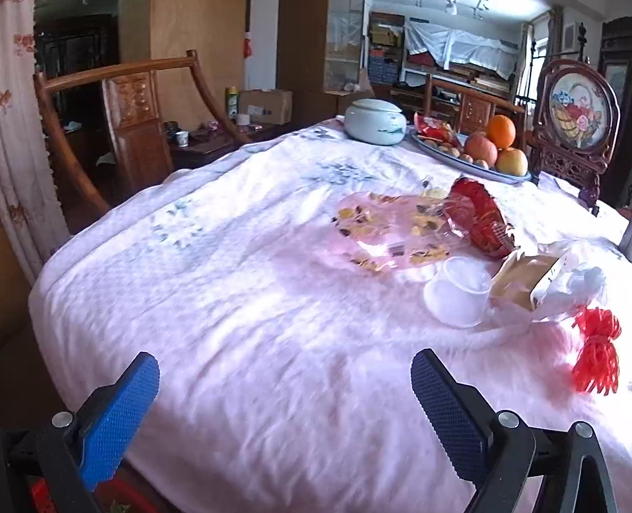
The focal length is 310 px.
Going by depth from the camera, is the point at (426, 61) the nearer one relative to the point at (180, 72)?
1: No
2: Yes
Answer:
1
Could you estimate how far the point at (88, 68) is from the camera?
1: 3.43 meters
2: 4.86 meters
3: 2.42 meters
4: 6.89 meters
Answer:
3
How much distance separates the camera from the point at (279, 415)?
1: 0.07 meters
2: 0.14 meters
3: 0.04 meters
4: 0.02 meters
Answer:
2
How much is the distance from the point at (88, 68) to the point at (201, 181)?
1: 3.91 meters
2: 7.97 meters
3: 1.92 meters
Answer:
1
Between the point at (279, 415) and the point at (180, 72), how far is it?
1: 2.20 meters
2: 1.15 meters
Answer:
1
What's the range from the camera to the point at (451, 102)?
1: 6.54 meters
2: 26.04 meters
3: 3.28 meters
4: 13.05 meters
Answer:
3
How far away does the point at (201, 181) sit from the point where this was shot?
1: 0.16 meters
2: 0.68 meters
3: 0.33 meters
Answer:
3
